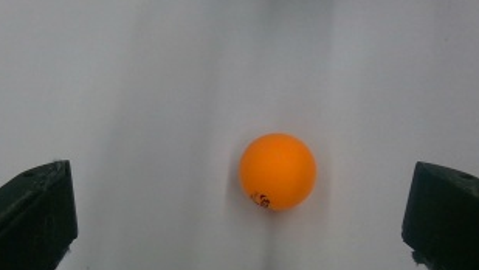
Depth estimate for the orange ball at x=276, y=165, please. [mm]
164 mm
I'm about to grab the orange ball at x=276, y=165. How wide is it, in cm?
3.8 cm
